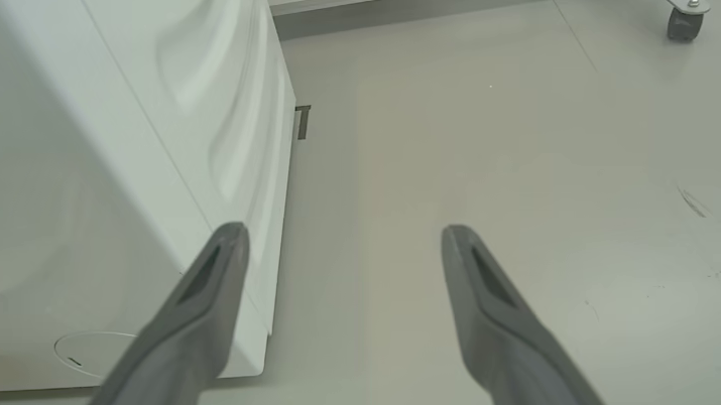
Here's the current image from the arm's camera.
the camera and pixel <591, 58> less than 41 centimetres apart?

no

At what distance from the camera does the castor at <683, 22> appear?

about 75.1 centimetres

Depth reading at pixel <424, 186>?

about 63.5 centimetres

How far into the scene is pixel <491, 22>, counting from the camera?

about 87.3 centimetres

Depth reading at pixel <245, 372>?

about 45.3 centimetres

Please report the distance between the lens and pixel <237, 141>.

about 45.9 centimetres

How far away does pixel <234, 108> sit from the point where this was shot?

about 45.5 centimetres

